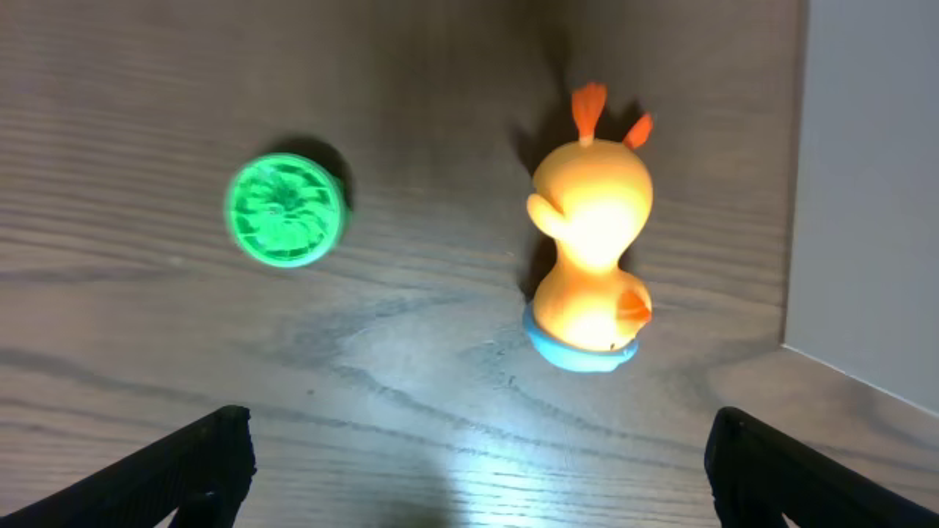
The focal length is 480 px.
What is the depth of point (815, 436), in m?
0.266
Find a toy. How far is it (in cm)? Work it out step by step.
Pixel: (589, 313)
Edge pixels: (586, 370), (590, 84)
Apparent size = sqrt((590 - 586)^2 + (370 - 84)^2) = 286 px
Actual size: about 12.1 cm
Depth = focal length * actual size / apparent size = 480 * 12.1 / 286 = 20.3 cm
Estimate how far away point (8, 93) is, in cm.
22.8
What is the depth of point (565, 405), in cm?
25.9
